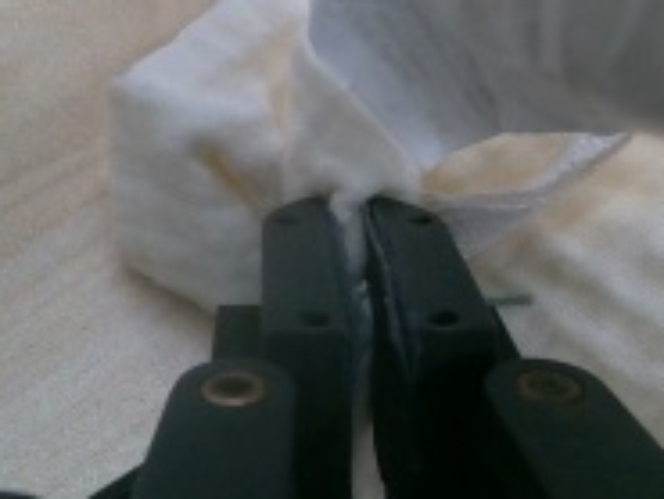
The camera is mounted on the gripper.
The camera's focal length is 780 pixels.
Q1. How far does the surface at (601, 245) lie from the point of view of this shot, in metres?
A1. It's roughly 0.12 m from the lens.

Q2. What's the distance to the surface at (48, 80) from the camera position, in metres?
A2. Approximately 0.13 m.

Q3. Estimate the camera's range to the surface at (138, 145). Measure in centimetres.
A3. Roughly 10 cm.

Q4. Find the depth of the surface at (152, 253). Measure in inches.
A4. I'd estimate 4 in.

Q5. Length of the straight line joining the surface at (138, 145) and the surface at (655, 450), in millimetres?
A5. 69 mm

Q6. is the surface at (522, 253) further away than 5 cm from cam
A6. Yes.

